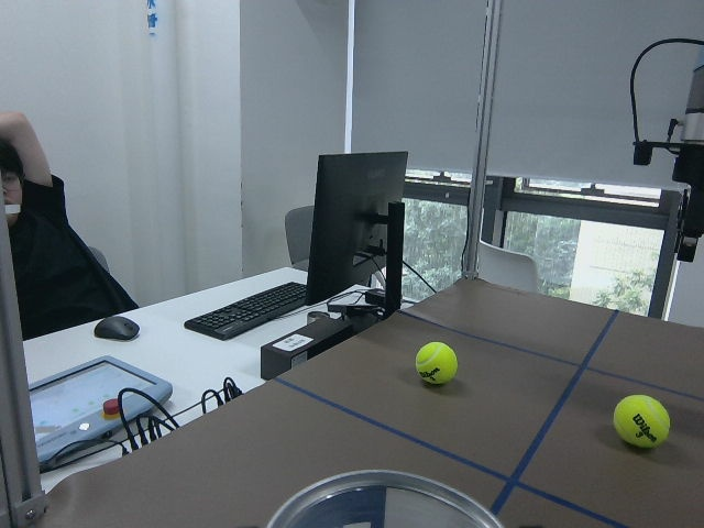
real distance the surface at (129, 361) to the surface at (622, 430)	0.937 m
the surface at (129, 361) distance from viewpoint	1.097 m
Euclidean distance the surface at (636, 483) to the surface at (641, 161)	0.452 m
